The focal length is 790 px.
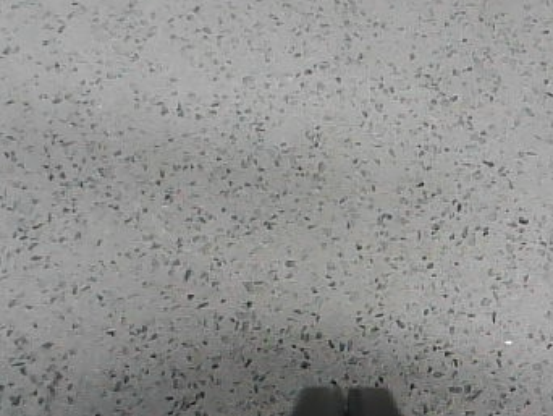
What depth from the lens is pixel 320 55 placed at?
0.291 m

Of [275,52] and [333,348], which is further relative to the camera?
[275,52]

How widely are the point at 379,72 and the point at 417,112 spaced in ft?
0.070

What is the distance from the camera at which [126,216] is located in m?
0.262

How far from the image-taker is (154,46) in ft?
0.962

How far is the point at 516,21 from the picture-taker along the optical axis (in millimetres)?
298

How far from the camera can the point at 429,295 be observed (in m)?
0.248

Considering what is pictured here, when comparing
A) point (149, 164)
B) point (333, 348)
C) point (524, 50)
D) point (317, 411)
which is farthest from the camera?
point (524, 50)

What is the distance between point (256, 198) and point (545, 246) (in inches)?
3.81

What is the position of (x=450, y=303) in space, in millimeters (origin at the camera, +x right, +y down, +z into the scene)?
(55, 30, 247)

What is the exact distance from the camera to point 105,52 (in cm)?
29.2

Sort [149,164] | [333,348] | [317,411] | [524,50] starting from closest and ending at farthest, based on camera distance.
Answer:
[317,411] → [333,348] → [149,164] → [524,50]

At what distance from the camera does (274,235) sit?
0.258m

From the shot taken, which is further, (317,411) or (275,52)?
(275,52)

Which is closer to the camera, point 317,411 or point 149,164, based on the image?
point 317,411

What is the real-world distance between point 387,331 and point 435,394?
2.4 centimetres

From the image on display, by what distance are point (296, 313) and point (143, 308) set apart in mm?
47

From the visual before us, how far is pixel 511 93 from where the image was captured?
0.284 m

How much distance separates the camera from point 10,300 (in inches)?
9.83

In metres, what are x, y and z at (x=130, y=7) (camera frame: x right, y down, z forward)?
(-0.053, -0.073, 0.301)

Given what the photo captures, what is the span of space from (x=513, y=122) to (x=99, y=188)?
0.143 m

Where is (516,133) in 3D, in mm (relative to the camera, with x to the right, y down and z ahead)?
(84, -26, 276)

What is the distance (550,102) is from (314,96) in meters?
0.085
